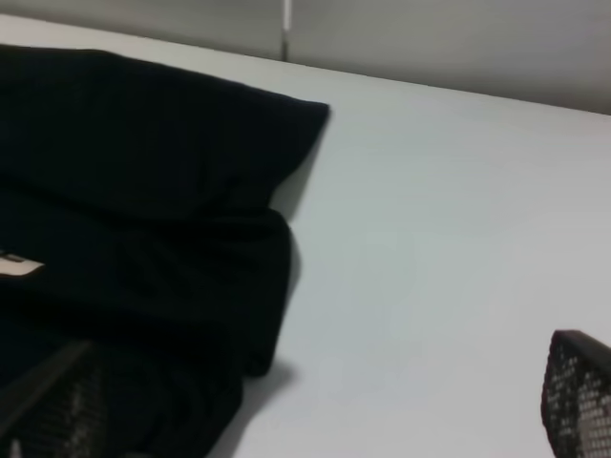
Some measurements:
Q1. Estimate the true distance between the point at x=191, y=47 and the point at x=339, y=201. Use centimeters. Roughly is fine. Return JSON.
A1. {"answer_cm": 30}

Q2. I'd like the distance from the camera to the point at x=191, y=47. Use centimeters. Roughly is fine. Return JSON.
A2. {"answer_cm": 69}

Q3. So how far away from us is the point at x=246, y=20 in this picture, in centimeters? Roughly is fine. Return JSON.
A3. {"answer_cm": 67}

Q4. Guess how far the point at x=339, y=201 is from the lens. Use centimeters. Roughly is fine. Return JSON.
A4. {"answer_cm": 54}

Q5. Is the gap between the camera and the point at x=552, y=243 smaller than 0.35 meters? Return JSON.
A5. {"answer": false}

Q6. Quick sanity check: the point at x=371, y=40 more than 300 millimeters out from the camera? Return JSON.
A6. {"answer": true}

